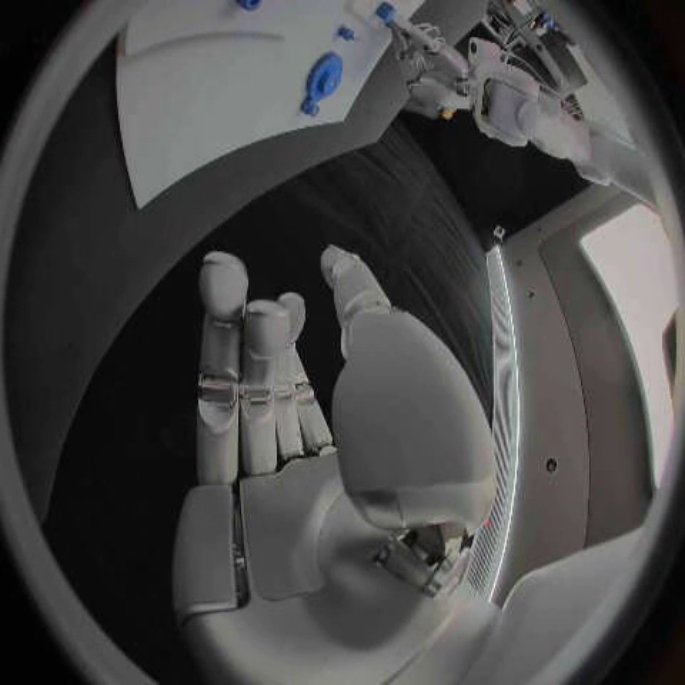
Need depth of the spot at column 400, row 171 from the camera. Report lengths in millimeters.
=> Approx. 1415 millimeters
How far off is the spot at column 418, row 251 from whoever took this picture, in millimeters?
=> Approx. 1224 millimeters
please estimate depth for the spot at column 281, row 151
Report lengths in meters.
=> Approx. 0.249 meters
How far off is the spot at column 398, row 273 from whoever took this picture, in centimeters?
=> Approx. 103.7 centimeters
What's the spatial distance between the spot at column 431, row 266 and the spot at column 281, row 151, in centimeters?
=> Approx. 131.4 centimeters
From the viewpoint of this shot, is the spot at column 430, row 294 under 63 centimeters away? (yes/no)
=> No
